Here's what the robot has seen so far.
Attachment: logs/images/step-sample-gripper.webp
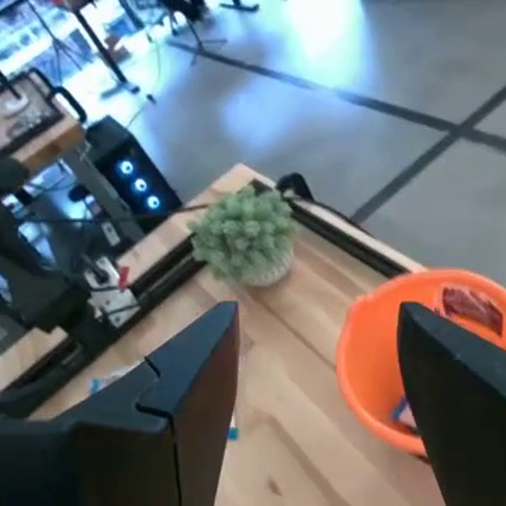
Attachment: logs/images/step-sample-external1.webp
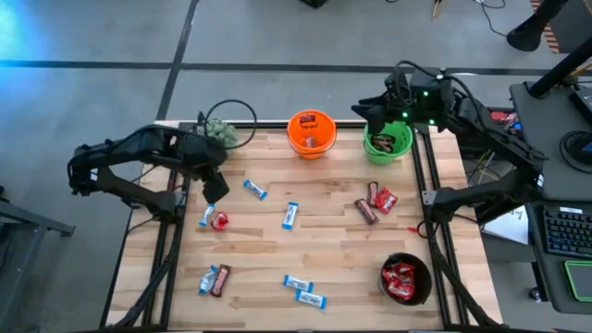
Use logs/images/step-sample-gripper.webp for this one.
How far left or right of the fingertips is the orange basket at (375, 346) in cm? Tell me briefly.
Estimate: 7.7 cm right.

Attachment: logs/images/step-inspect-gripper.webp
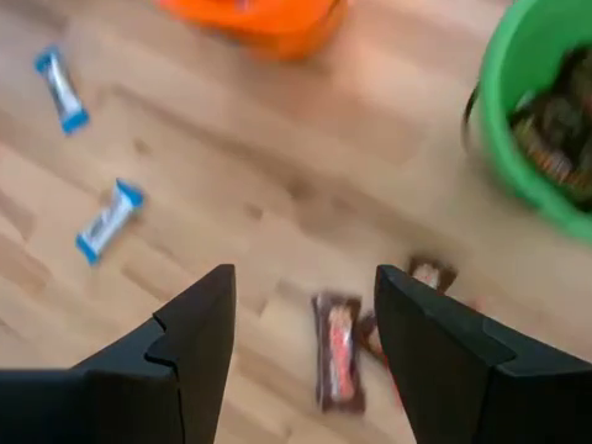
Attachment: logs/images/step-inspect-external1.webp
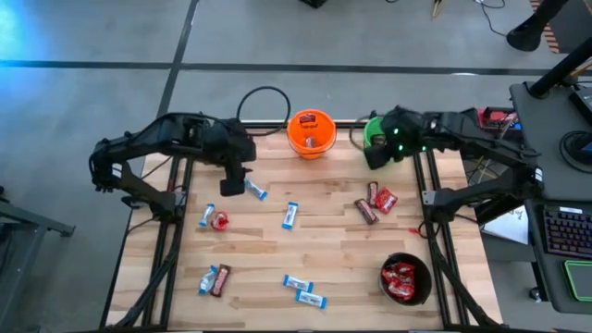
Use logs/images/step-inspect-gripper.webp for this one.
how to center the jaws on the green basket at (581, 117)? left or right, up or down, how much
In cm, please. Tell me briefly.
20.0 cm right and 2.5 cm up.

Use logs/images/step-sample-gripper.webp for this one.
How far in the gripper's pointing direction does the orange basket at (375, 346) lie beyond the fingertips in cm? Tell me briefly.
29.1 cm in the pointing direction.

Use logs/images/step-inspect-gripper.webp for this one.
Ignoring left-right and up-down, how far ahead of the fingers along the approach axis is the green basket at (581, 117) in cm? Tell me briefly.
About 18.6 cm, forward only.

